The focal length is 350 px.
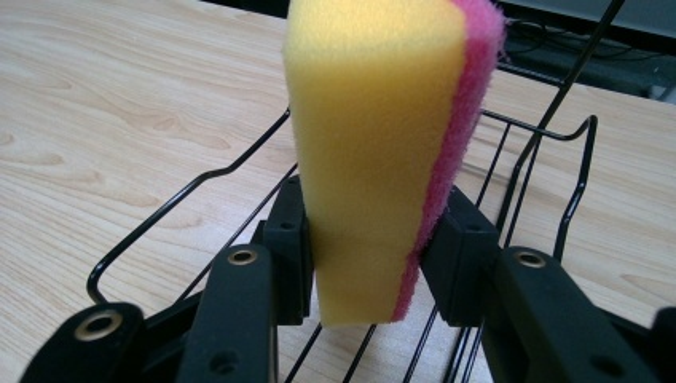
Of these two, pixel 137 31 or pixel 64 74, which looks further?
pixel 137 31

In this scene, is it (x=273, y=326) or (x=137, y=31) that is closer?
(x=273, y=326)

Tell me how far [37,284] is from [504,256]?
0.218 metres

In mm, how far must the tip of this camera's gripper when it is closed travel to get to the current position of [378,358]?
80

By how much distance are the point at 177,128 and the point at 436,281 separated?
229 mm

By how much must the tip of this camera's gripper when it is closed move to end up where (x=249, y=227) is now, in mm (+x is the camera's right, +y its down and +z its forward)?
(-59, 14, 85)

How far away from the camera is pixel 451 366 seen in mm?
151

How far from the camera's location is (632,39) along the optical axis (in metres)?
1.388

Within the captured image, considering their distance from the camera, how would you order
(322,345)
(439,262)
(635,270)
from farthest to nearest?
(635,270) → (322,345) → (439,262)

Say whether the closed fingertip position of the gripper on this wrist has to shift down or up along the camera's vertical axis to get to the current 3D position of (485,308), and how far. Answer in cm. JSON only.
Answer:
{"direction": "down", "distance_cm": 1.9}

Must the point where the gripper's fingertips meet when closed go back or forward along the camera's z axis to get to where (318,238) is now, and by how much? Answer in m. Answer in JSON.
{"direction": "back", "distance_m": 0.035}

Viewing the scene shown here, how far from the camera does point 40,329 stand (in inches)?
6.39

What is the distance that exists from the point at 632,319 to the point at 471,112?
181mm

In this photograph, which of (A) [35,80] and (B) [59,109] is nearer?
(B) [59,109]

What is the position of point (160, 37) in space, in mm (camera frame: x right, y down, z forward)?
(-172, -150, 335)

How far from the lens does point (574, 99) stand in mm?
269

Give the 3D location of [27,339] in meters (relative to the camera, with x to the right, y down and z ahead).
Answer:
(-0.143, 0.068, 0.160)

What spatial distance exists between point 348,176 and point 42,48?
40.5 centimetres

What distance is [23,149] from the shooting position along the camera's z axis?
23.9 centimetres

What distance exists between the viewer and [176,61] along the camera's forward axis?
0.308 m

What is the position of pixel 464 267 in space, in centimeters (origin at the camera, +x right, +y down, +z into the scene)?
(2.7, 1.6, 7.4)

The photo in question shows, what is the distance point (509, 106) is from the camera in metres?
0.265

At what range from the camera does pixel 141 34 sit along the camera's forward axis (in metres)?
0.340

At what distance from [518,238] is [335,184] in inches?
6.48

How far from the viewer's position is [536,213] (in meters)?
0.201

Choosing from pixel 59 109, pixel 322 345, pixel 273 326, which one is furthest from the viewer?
pixel 59 109
